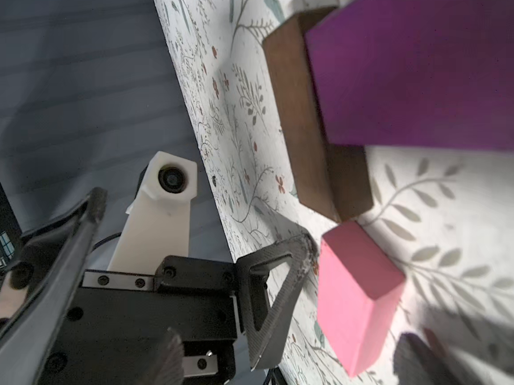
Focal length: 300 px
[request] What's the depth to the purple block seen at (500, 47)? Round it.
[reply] Roughly 4 centimetres.
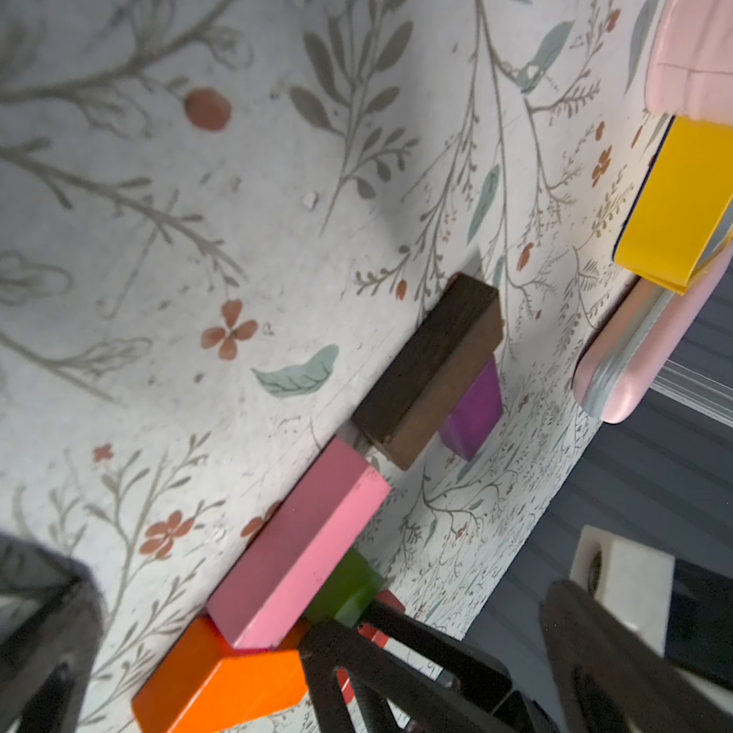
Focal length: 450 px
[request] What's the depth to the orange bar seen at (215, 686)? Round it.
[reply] Roughly 13 centimetres.
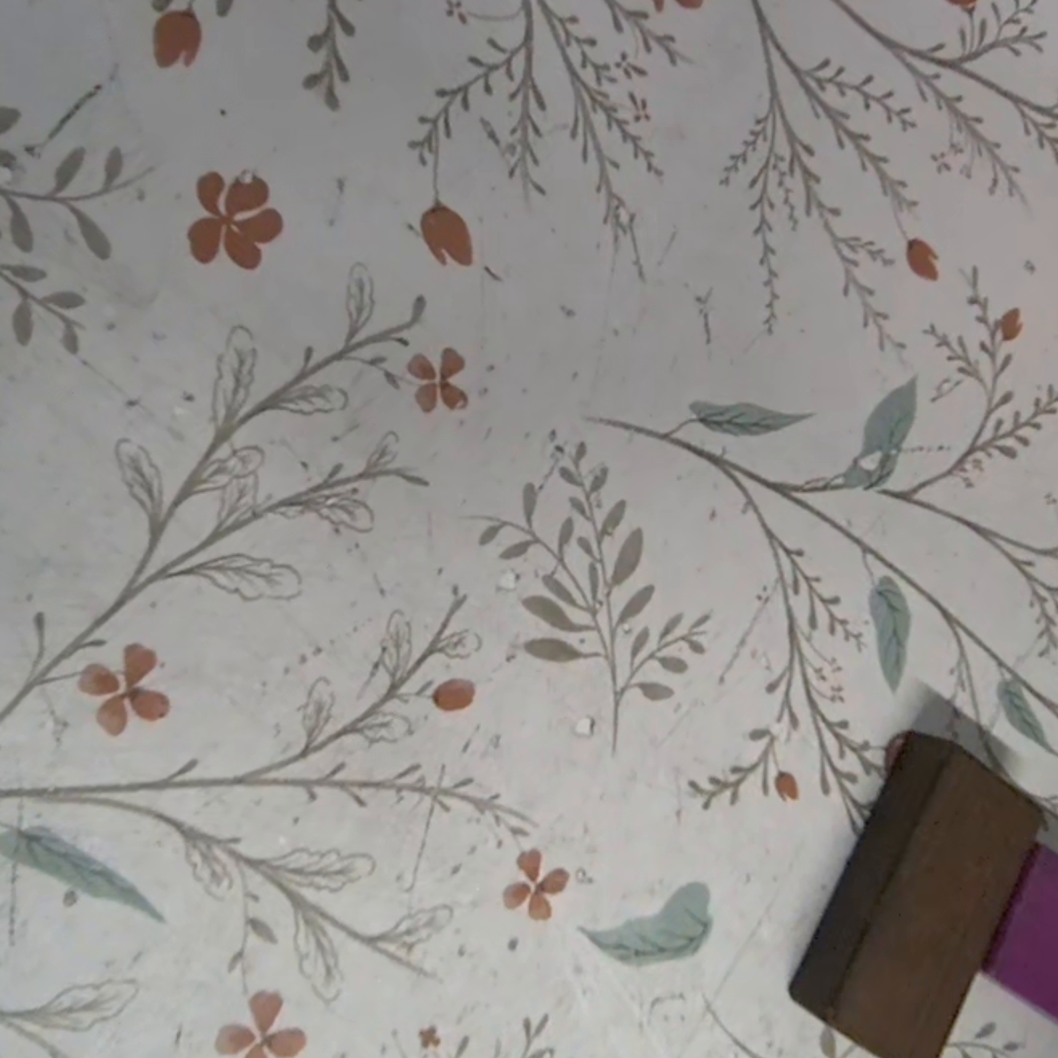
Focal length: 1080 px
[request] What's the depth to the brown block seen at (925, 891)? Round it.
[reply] Roughly 22 centimetres.
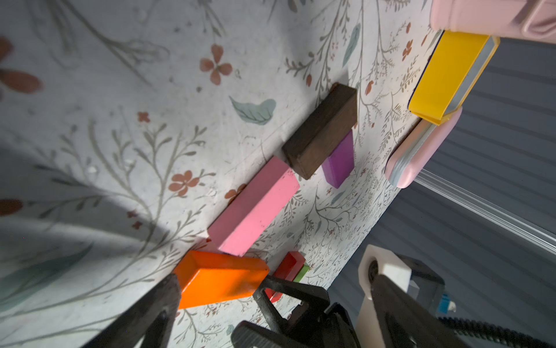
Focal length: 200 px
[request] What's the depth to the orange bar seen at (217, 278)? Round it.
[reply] Roughly 12 centimetres.
